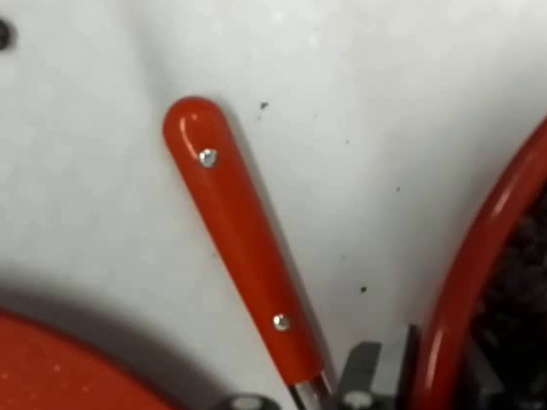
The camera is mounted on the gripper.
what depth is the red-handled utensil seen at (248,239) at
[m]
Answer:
Close to 0.198 m.
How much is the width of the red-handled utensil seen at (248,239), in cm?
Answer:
Close to 1.6 cm.
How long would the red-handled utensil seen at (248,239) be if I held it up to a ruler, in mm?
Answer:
Around 86 mm, longest side.
